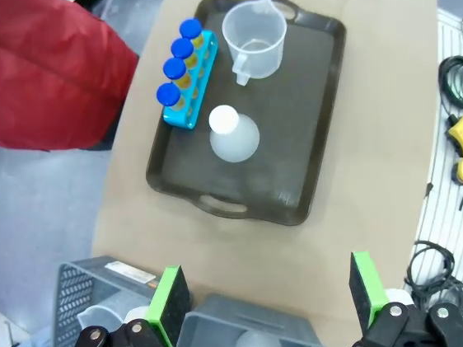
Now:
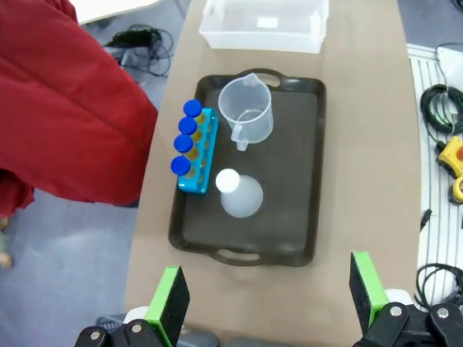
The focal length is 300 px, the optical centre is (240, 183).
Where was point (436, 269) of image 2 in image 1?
[426, 247]
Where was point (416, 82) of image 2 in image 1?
[439, 49]
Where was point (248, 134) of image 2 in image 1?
[252, 67]
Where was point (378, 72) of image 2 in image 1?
[404, 28]
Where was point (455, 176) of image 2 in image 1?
[461, 155]
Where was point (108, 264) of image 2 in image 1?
[81, 192]
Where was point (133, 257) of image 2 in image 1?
[104, 194]
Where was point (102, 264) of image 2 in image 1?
[76, 191]
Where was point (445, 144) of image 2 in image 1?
[457, 119]
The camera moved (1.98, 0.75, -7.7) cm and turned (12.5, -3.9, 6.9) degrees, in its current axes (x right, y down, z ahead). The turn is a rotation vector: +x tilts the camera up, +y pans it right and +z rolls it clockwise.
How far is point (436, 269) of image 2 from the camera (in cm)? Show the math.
Match in image 1: (426, 247)
Lens distortion: too large to triangulate
Depth by eye ≈ 61.0 cm
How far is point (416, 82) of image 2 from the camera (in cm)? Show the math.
Match in image 1: (439, 49)
Lens distortion: too large to triangulate
Depth by eye ≈ 72.4 cm
